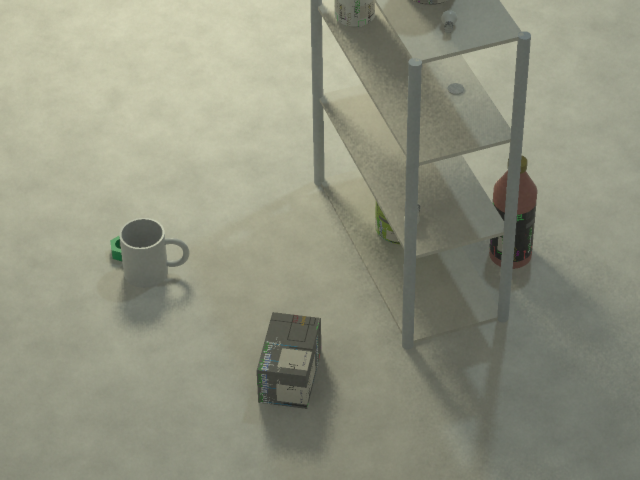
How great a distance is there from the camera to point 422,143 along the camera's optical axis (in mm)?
2712

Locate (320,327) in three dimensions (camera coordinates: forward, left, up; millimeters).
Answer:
(2891, -1, -131)

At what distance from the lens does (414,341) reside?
2.939 metres

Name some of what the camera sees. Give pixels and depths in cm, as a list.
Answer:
- box (289, 360): 282.2 cm
- bulb (449, 20): 258.9 cm

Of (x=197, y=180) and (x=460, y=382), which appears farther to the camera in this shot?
(x=197, y=180)

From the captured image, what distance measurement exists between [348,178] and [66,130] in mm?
500

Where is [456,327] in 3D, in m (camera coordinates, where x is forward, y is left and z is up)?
(2.955, -0.209, -0.134)

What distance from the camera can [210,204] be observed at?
10.396 feet

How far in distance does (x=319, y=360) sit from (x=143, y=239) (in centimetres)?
35.9

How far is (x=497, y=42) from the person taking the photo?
2583 mm

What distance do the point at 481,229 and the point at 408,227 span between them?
145 millimetres

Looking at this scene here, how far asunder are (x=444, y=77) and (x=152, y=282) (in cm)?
57.9

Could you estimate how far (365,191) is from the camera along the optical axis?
3177 millimetres

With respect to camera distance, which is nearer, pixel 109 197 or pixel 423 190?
pixel 423 190

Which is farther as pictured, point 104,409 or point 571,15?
point 571,15

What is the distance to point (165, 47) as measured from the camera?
11.369 feet

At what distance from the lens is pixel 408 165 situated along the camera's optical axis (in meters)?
2.673

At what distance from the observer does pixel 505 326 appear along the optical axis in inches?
116.68
